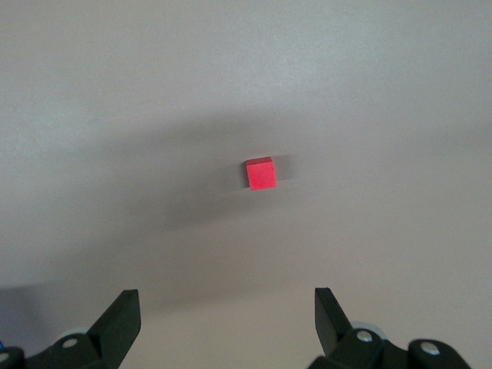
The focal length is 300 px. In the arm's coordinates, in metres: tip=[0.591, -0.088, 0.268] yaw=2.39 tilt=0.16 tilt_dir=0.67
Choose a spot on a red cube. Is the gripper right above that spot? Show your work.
Red cube: pixel (260, 168)
Spot straight below the gripper: (242, 175)
Error right in the picture ≈ 0.024 m
Error up in the picture ≈ 0.017 m
Picture right, in the arm's axes = (cos(yaw), sin(yaw)) = (cos(2.39), sin(2.39)) = (-0.731, 0.683)
Picture up, in the arm's axes = (-sin(yaw), cos(yaw)) = (-0.683, -0.731)
Move = error right × picture right + error up × picture up = 0.024 × (-0.731, 0.683) + 0.017 × (-0.683, -0.731) = (-0.029, 0.004) m
New position = tip + move = (0.591, -0.088) + (-0.029, 0.004) = (0.562, -0.084) m
Length of the move = √((-0.029)² + 0.004²) = 0.029 m
Lined up (within 0.02 m)? 0.029 ≥ 0.02, so no
